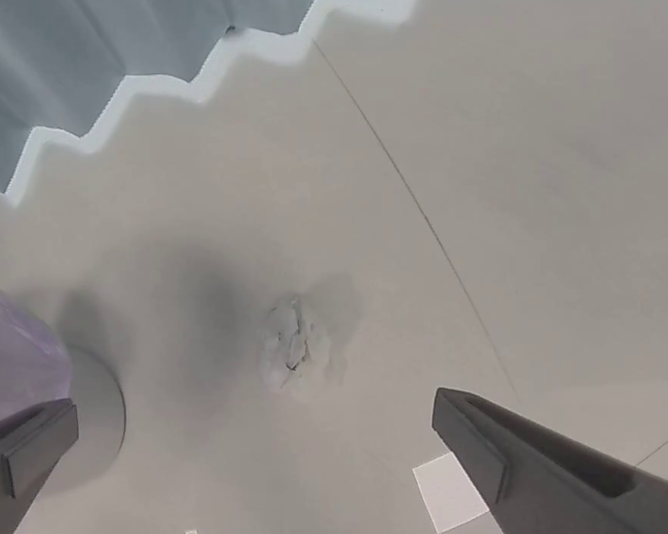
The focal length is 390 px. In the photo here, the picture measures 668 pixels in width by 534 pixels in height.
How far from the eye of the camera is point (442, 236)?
48.1 cm

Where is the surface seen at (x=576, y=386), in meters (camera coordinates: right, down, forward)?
(0.273, 0.136, 0.413)

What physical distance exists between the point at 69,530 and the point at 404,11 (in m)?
0.94

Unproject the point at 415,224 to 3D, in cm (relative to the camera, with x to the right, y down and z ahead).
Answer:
(10.1, -5.1, 48.8)

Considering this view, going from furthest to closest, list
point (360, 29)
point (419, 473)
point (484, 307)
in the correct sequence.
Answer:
point (360, 29) > point (484, 307) > point (419, 473)

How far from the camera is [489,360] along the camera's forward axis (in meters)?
0.43

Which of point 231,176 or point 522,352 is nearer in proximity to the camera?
point 522,352

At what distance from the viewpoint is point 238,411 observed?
43.6 cm

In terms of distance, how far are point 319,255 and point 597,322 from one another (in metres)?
0.34

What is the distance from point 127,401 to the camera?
446 mm

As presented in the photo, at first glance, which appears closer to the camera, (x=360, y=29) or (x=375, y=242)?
(x=375, y=242)

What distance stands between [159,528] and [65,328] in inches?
11.80

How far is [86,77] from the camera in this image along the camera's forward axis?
507mm

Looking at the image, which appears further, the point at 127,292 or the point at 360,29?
the point at 360,29

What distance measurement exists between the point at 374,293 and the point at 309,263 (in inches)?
3.39

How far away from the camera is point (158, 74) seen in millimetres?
566

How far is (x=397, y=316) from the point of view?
17.96 inches

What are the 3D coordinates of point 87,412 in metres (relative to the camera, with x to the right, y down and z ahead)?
(-0.260, 0.169, 0.370)

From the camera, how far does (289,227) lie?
1.646ft

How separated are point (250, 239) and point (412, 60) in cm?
37.7

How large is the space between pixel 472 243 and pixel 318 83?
0.33 meters

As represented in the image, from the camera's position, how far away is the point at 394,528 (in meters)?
0.39

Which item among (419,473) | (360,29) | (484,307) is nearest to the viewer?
(419,473)
